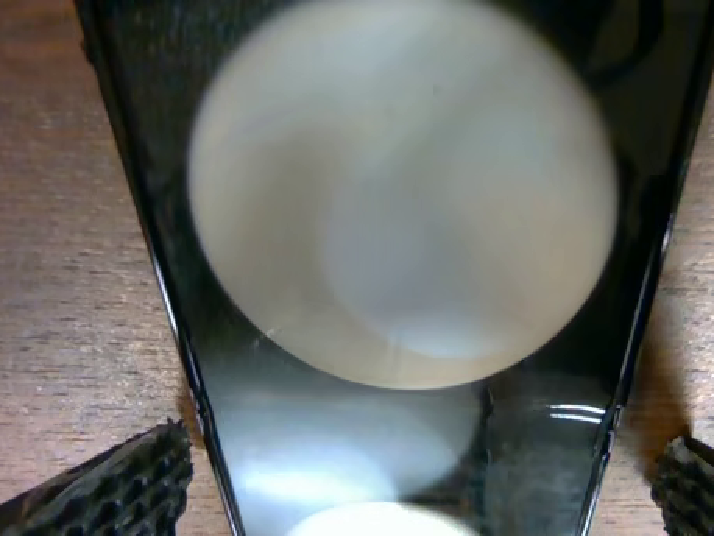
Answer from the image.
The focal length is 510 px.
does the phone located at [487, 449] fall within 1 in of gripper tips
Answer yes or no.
yes
